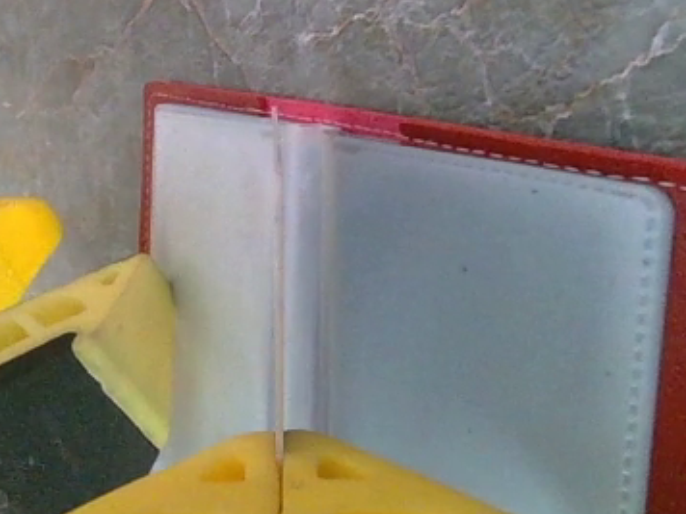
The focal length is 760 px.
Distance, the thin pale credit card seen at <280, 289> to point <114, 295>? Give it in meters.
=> around 0.038 meters
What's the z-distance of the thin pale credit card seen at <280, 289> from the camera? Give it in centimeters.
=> around 14.6 centimeters
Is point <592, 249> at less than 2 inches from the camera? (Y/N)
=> N
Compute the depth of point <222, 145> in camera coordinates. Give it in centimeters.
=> around 15.8 centimeters
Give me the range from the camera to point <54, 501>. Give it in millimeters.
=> around 146 millimeters
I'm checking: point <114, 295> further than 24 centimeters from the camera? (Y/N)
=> N
